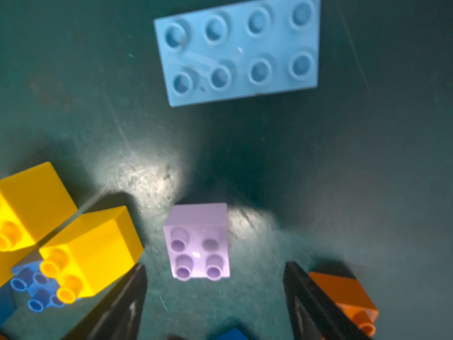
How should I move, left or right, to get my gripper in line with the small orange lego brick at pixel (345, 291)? Should be right.
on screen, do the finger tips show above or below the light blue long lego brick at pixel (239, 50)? In the photo, the finger tips are below the light blue long lego brick at pixel (239, 50).
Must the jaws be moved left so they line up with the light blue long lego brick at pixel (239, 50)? No
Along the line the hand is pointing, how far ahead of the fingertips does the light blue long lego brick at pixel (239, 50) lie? Roughly 2.7 centimetres.
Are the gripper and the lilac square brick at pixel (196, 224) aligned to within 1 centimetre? No
